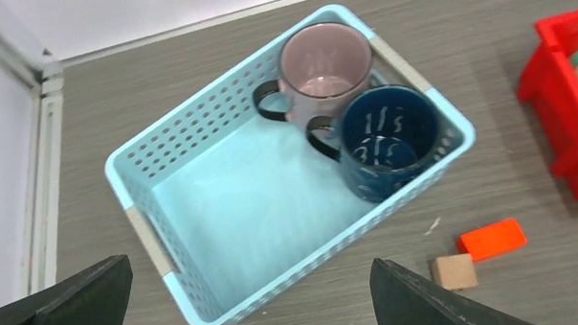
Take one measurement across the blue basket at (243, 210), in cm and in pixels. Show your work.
Physical size ≈ 29.7 cm
Opposite edges: (150, 255), (414, 69)
Size in the image = sqrt((414 - 150)^2 + (255 - 69)^2) = 323 px
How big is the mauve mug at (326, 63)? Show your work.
Physical size ≈ 10.9 cm
Opposite edges: (289, 121), (351, 27)
Size in the image = sqrt((351 - 289)^2 + (121 - 27)^2) = 113 px
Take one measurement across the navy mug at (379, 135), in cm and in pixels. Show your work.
Physical size ≈ 9.2 cm
Opposite edges: (353, 100), (412, 179)
Size in the image = sqrt((412 - 353)^2 + (179 - 100)^2) = 99 px
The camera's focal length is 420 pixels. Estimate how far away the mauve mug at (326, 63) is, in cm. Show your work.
Distance from the camera = focal length * physical size / size in the image = 420 * 10.9 / 113 = 40.5 cm
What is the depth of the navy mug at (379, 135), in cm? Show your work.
Distance from the camera = focal length * physical size / size in the image = 420 * 9.2 / 99 = 39.0 cm
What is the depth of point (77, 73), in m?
0.583
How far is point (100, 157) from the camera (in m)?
0.528
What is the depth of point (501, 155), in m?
0.421
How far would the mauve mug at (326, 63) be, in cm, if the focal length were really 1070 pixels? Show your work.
Distance from the camera = focal length * physical size / size in the image = 1070 * 10.9 / 113 = 103.2 cm
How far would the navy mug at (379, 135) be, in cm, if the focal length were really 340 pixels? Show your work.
Distance from the camera = focal length * physical size / size in the image = 340 * 9.2 / 99 = 31.6 cm
